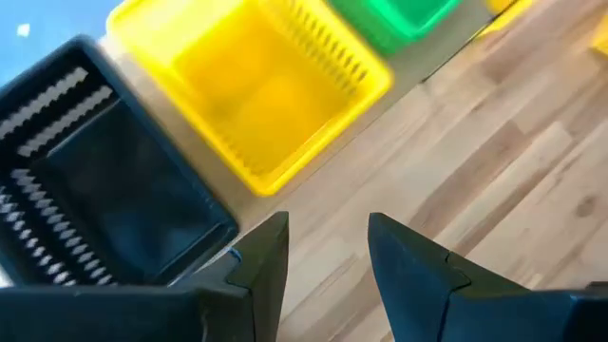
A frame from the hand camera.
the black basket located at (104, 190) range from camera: 232mm
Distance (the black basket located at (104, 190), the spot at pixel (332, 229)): 248mm
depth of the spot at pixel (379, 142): 403mm
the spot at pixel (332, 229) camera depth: 386mm
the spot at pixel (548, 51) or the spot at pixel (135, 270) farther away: the spot at pixel (548, 51)
